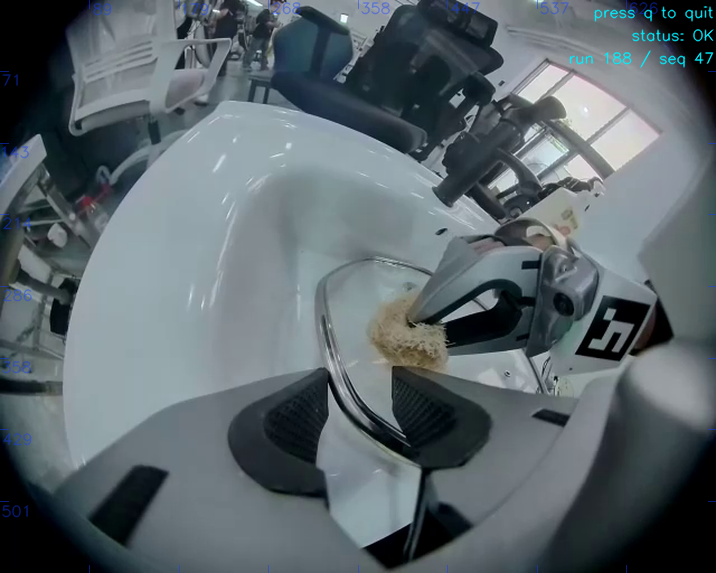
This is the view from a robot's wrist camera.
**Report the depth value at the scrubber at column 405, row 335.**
I'd estimate 124 mm.

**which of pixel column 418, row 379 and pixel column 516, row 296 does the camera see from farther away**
pixel column 516, row 296

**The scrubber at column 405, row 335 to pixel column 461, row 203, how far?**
Around 307 mm, point to point.

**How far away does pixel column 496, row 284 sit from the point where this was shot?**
That's 100 mm.

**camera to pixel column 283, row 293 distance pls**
I'd estimate 175 mm.

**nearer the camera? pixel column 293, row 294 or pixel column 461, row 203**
Pixel column 293, row 294.

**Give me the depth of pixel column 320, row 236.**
Depth: 210 mm.

